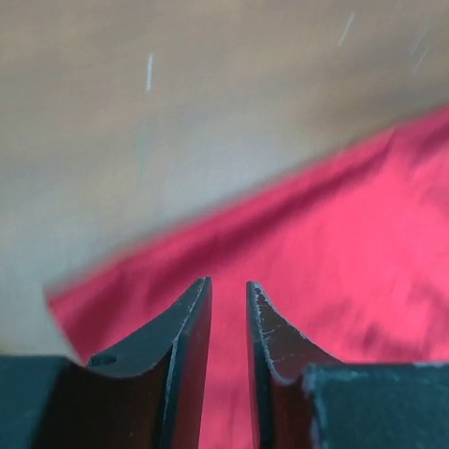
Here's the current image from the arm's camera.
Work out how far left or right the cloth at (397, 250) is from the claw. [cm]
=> About 14.5cm to the right, I think.
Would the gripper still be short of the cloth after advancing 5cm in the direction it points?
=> Yes
